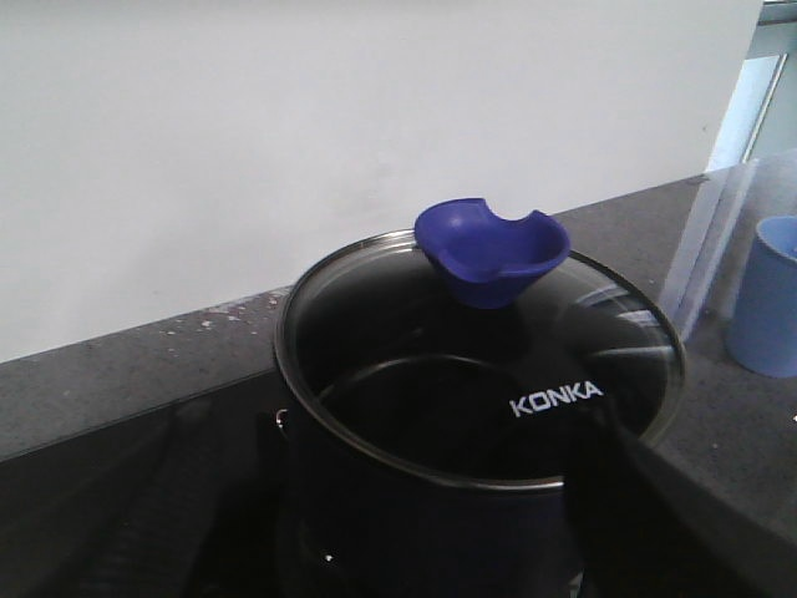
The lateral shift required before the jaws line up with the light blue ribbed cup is 280 mm to the right.
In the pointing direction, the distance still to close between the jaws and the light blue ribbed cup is 323 mm.
